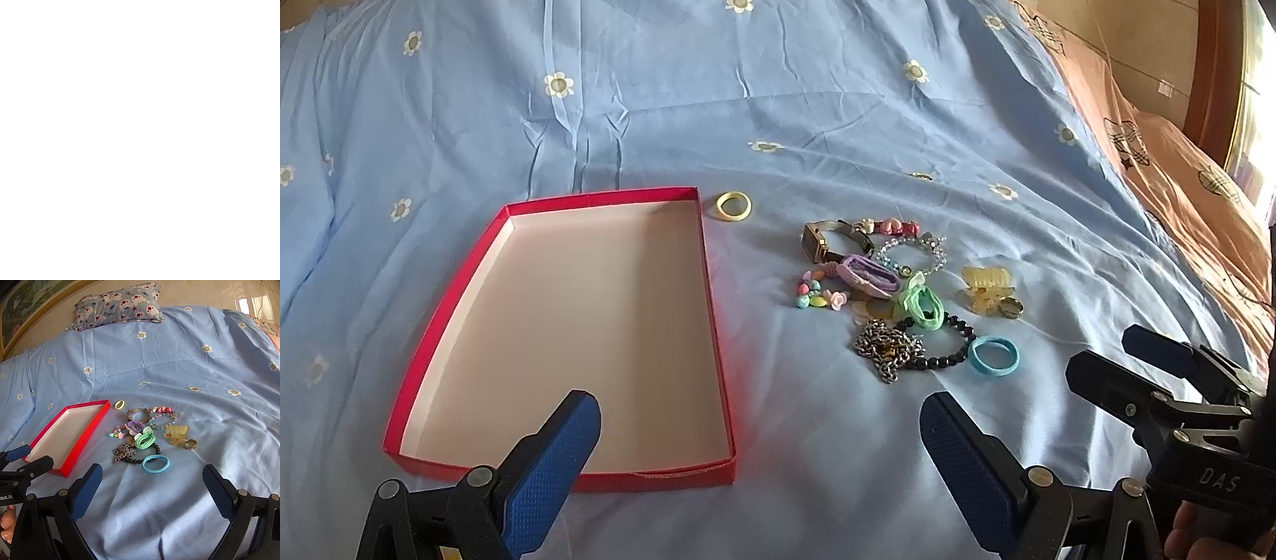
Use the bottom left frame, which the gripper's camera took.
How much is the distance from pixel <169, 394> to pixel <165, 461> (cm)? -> about 24.7 cm
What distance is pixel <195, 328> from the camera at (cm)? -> about 49.9 cm
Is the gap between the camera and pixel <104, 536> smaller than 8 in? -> yes
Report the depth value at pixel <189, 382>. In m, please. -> about 0.444 m
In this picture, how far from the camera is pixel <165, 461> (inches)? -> about 7.8 in
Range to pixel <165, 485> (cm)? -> about 15.9 cm
